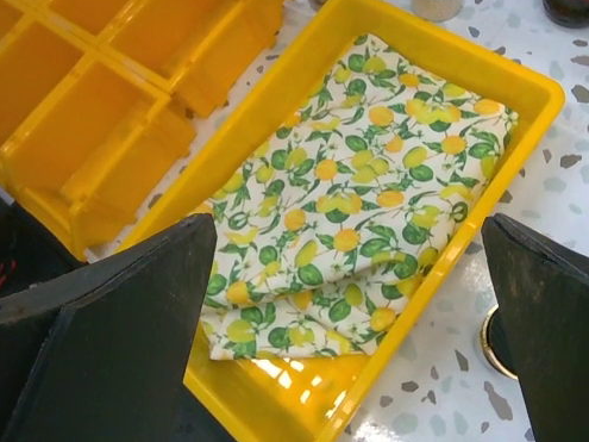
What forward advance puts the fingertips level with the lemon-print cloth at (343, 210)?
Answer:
14.4 cm
